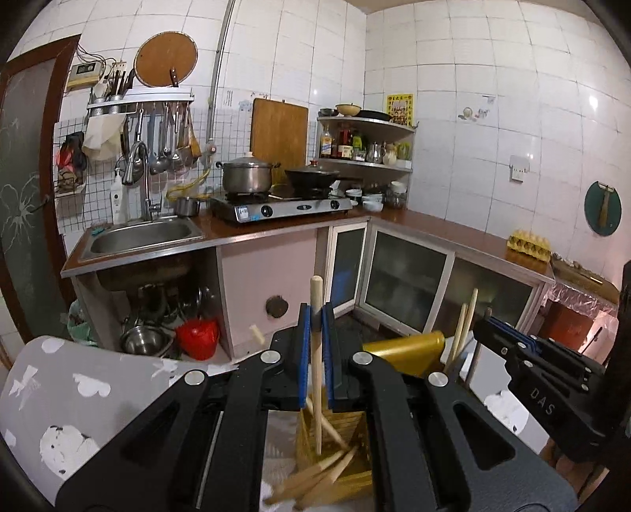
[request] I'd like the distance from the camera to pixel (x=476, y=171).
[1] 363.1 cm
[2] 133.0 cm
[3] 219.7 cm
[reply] 2
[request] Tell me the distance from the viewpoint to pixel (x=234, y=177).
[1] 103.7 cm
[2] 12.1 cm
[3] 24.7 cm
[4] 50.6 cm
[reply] 1
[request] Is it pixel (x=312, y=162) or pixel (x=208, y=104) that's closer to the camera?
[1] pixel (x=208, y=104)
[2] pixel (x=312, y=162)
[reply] 1
